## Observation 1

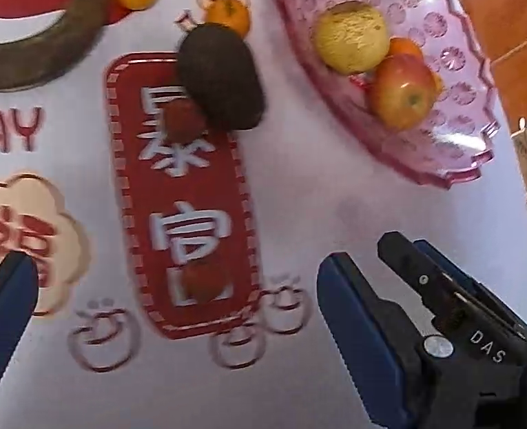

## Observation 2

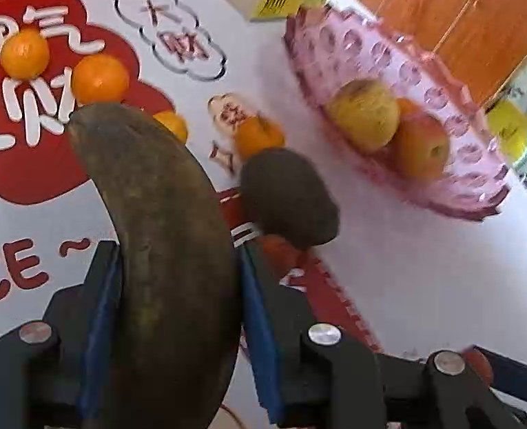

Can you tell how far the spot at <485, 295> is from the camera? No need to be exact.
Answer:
39 cm
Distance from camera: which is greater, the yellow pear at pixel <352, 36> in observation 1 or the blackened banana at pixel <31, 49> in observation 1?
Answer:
the yellow pear
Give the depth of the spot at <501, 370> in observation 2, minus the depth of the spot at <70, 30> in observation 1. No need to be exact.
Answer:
-5 cm
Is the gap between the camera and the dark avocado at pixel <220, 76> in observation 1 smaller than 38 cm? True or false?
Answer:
true
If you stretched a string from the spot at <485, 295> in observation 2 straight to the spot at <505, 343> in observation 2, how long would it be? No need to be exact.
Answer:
6 cm
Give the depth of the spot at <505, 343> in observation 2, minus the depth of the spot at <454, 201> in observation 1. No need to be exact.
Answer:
-6 cm
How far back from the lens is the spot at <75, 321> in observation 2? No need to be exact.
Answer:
8 cm
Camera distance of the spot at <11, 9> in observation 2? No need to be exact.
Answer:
32 cm
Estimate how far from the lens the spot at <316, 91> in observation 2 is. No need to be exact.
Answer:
41 cm
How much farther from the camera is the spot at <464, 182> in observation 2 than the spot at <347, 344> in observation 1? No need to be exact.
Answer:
30 cm
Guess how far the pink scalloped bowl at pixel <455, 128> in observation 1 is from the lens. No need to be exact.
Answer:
40 cm
